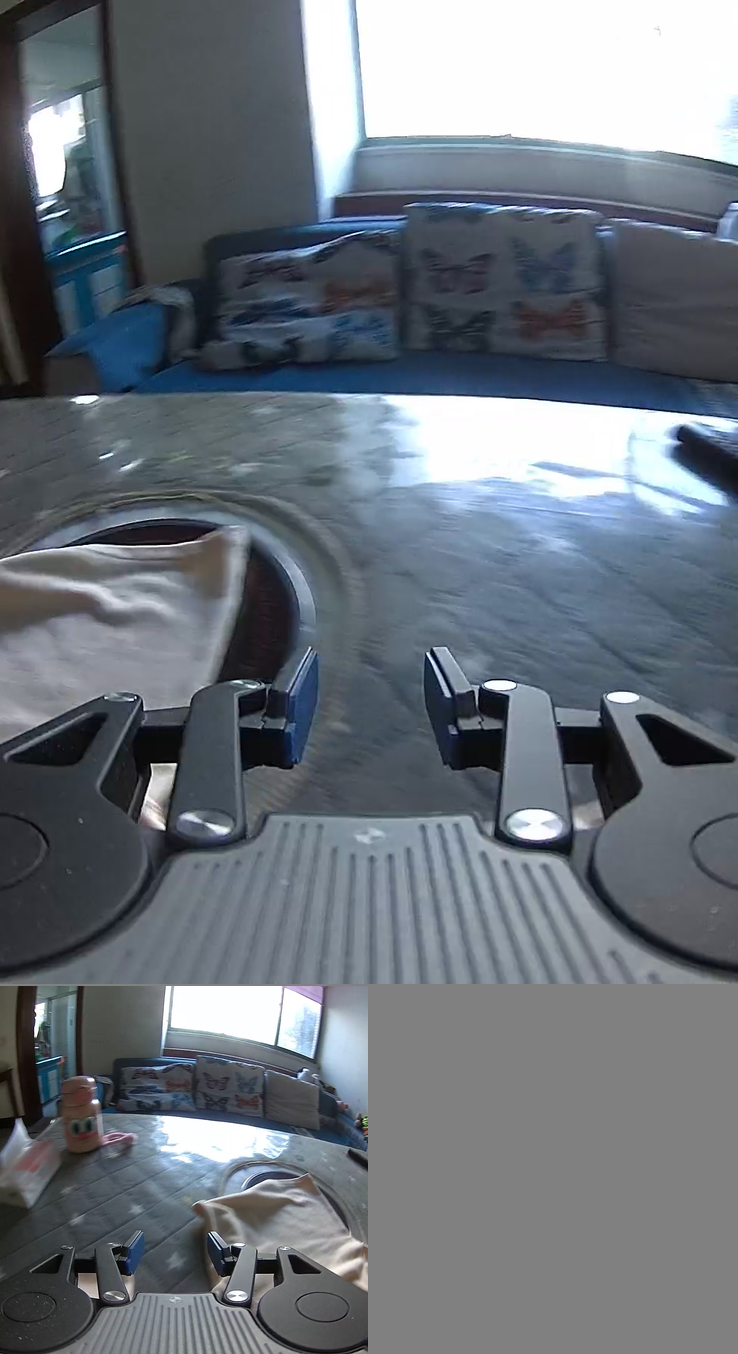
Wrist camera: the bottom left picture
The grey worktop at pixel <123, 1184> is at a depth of 34 cm.
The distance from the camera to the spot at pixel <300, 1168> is 44 cm.
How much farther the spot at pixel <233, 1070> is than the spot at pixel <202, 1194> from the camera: 127 cm.
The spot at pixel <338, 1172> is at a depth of 47 cm.
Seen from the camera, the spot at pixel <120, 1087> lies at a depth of 160 cm.
